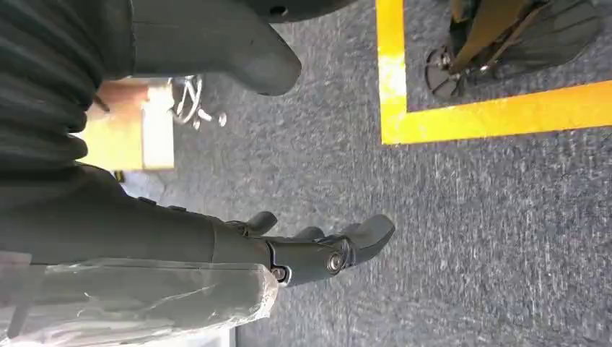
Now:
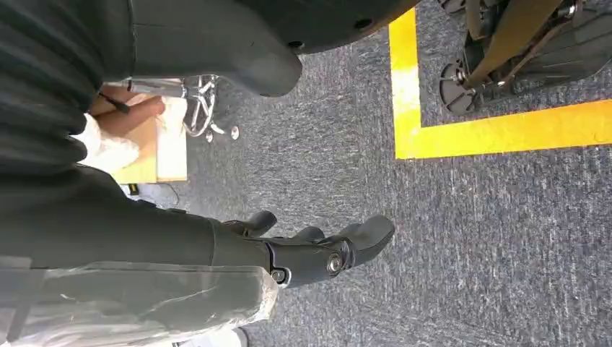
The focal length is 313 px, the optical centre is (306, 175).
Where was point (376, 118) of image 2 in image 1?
[363, 103]
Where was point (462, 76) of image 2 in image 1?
[446, 61]
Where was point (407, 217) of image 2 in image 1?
[392, 201]
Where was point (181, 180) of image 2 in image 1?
[168, 168]
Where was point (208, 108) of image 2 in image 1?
[195, 94]
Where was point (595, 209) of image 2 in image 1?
[568, 190]
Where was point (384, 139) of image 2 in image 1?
[370, 125]
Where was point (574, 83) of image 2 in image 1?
[552, 69]
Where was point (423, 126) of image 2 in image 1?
[409, 111]
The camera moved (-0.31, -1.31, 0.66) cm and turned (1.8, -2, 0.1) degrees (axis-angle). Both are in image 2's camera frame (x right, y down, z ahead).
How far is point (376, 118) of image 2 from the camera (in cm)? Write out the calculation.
Match in image 1: (363, 103)
Lens distortion: small
Corrected for the turn = (363, 103) rotated by (-1.8, 2, -0.1) degrees = (374, 113)
Parallax in y = 113 - 118 = -5 px, too small to triangulate
Depth ≈ 75.5 cm
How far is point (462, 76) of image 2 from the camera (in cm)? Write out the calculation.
Match in image 1: (446, 61)
Lens distortion: small
Corrected for the turn = (446, 61) rotated by (-1.8, 2, -0.1) degrees = (458, 70)
Parallax in y = 70 - 76 = -6 px, too small to triangulate
Depth ≈ 51.8 cm
